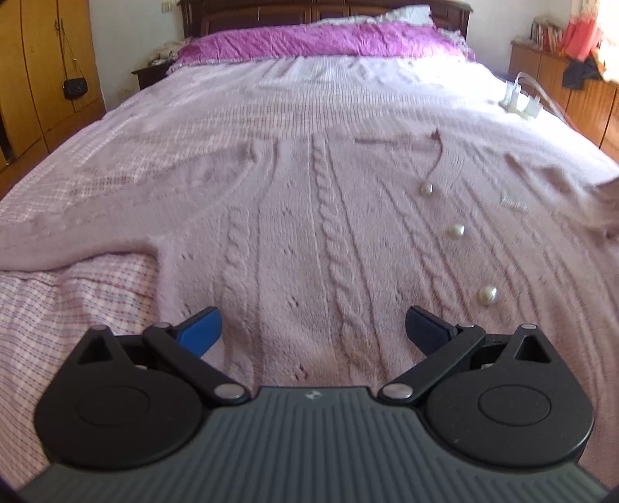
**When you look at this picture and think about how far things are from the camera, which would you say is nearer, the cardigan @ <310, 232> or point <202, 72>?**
It looks like the cardigan @ <310, 232> is nearer.

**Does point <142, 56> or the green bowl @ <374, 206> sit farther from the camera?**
No green bowl in view, so I can't say.

